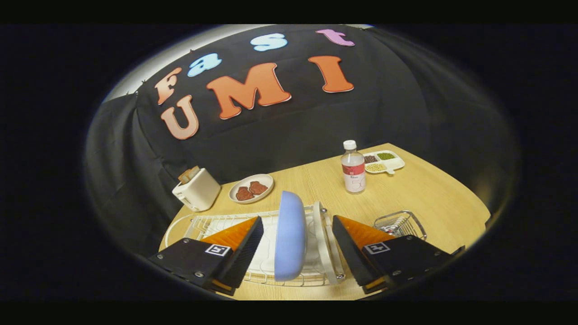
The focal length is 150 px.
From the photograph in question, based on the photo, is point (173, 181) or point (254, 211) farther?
point (173, 181)

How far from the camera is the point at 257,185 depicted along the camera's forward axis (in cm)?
57.0

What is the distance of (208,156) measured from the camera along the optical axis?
2.330ft

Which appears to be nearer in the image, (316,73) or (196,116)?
(316,73)

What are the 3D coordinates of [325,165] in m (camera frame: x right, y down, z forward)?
(0.133, -0.012, 0.590)

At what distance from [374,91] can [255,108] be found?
54.5 cm

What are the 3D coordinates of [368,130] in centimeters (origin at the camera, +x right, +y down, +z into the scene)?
(35.8, -20.5, 61.4)

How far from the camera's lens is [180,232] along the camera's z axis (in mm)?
429

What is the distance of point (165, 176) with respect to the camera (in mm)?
748

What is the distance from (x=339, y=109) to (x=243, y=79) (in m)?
0.444

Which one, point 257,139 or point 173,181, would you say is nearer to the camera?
point 257,139

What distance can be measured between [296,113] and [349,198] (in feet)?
1.428

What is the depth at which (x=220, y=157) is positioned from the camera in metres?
0.713

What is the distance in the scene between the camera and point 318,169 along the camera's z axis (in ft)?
1.918

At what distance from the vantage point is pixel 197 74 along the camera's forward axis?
17.79 inches

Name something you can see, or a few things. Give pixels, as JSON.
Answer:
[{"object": "blue plate", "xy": [290, 234]}, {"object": "dish rack", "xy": [198, 224]}]

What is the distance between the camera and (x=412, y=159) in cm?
42.3

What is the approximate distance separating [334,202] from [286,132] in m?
0.404
